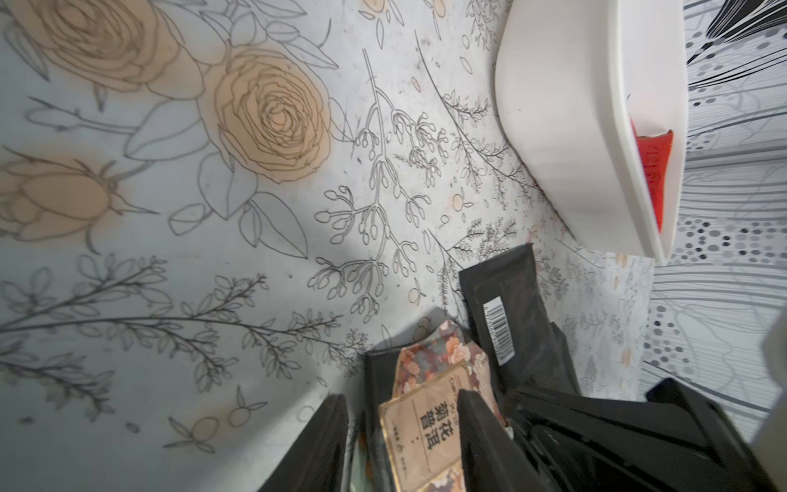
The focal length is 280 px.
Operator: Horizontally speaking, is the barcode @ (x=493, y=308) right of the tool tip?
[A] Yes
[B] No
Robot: A
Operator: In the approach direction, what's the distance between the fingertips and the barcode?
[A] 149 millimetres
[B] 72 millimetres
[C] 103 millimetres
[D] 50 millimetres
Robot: B
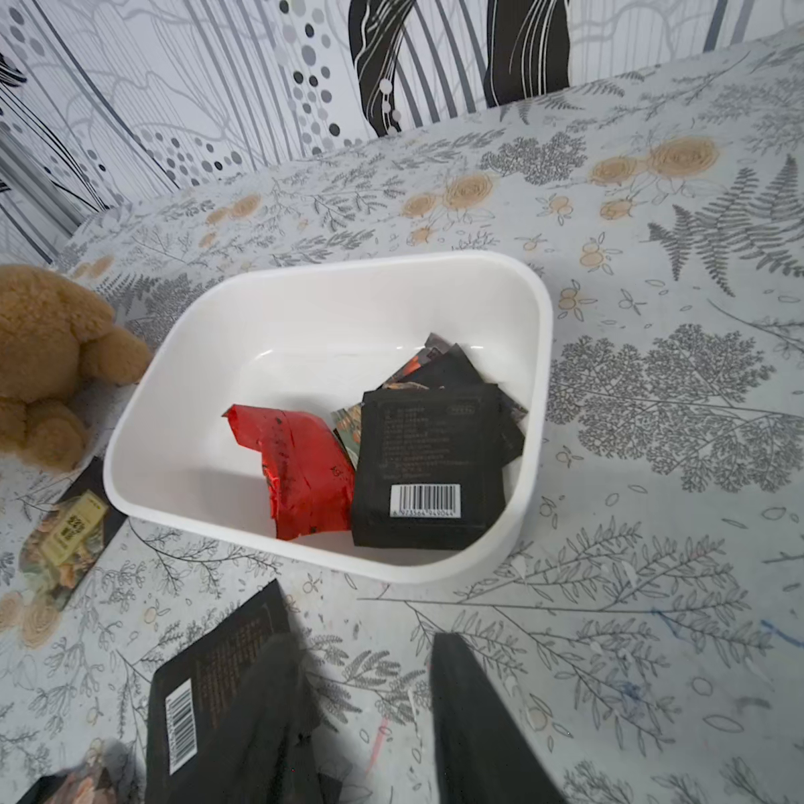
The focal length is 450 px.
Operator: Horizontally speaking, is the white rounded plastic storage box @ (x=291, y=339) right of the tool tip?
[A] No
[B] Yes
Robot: A
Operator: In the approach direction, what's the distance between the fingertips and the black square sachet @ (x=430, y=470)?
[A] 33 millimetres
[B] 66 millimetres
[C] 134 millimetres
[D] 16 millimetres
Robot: C
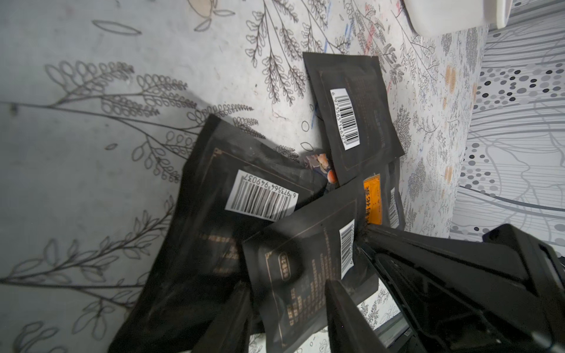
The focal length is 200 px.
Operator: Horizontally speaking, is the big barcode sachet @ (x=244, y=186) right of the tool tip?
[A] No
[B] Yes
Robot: A
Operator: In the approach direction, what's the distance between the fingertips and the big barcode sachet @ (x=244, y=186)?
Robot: 12 millimetres
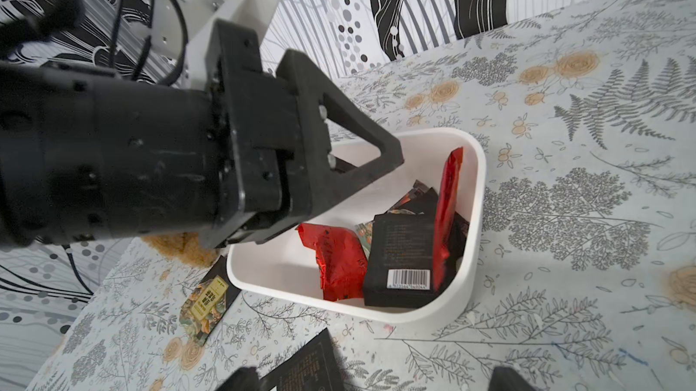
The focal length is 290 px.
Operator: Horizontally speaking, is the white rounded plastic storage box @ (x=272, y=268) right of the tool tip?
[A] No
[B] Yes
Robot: A
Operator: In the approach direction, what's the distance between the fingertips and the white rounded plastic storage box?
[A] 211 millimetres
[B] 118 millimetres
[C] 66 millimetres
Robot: A
